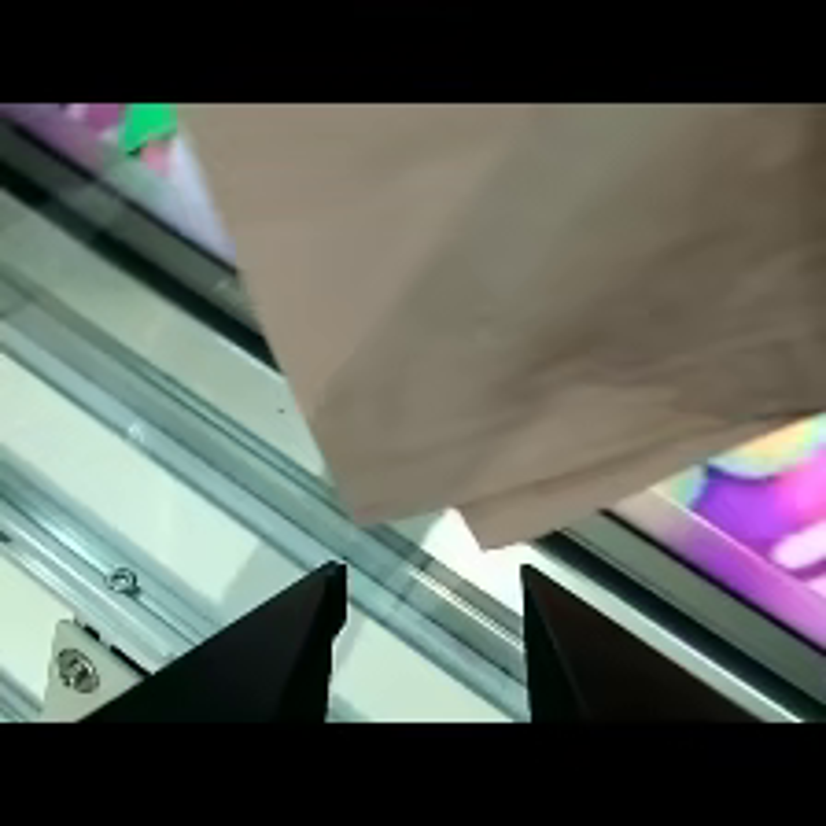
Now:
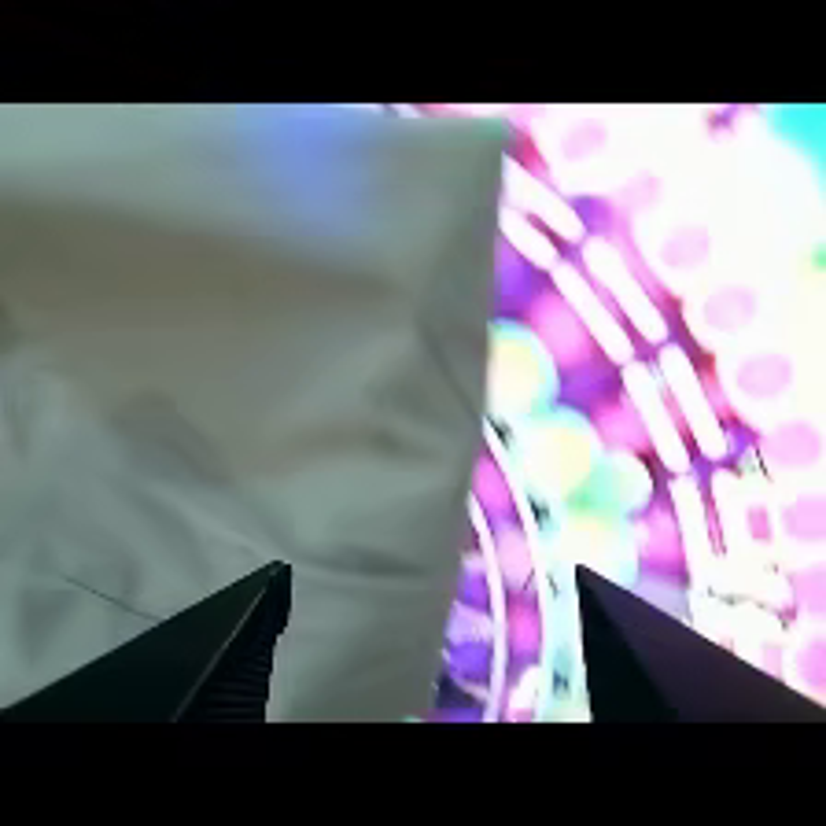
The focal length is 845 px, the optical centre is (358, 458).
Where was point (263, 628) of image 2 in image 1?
on the gripper
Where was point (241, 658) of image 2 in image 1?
on the gripper
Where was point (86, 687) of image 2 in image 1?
on the gripper
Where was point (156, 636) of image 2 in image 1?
on the gripper
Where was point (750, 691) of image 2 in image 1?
on the gripper
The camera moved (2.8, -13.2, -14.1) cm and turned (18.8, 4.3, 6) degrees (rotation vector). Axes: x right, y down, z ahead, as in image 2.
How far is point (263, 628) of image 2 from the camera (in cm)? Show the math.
Same point in image 1: it moves with the camera, so can't triangulate
Estimated depth ≈ 14.9 cm
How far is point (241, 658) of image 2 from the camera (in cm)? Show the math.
Same point in image 1: it moves with the camera, so can't triangulate
Estimated depth ≈ 13.8 cm
